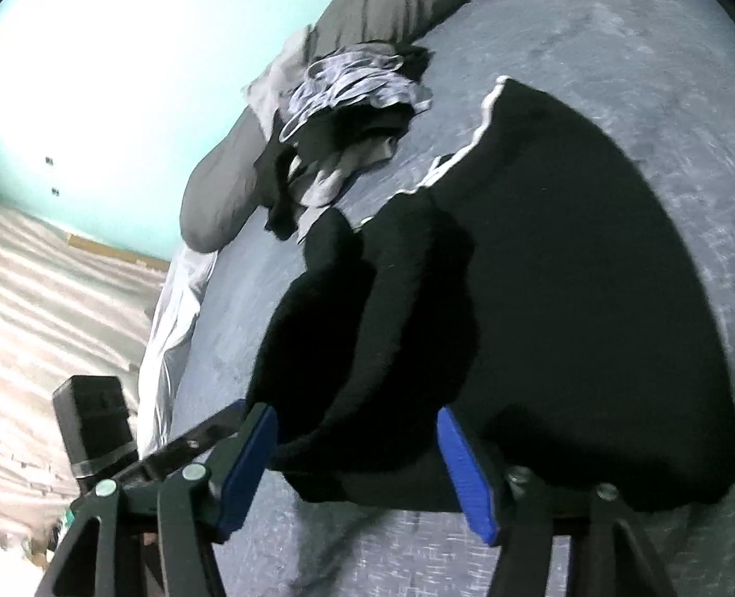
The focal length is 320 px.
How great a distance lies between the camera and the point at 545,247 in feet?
0.540

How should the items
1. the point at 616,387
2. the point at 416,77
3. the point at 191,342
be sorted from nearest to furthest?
the point at 616,387 → the point at 416,77 → the point at 191,342

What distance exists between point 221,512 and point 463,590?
0.182m

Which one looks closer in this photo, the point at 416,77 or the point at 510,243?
the point at 510,243

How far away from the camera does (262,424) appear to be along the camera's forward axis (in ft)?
0.326

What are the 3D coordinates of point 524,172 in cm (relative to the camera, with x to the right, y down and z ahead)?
(10.7, -8.9, 18.8)

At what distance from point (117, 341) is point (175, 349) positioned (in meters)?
0.849

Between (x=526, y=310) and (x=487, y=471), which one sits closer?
(x=487, y=471)

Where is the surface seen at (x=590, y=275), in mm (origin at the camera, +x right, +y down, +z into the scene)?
(115, -15, 136)

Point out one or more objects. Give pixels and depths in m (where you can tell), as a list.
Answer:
- black garment [541, 294]: 0.159 m
- curtain [20, 309]

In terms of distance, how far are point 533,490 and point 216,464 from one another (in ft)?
0.284

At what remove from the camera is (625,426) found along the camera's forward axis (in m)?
0.099

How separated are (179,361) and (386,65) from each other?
1.136 m

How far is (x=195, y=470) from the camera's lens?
68 mm

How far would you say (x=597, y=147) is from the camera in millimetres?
138

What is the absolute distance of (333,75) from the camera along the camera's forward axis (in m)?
0.397

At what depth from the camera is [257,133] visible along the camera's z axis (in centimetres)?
73.9

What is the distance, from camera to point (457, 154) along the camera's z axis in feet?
0.819
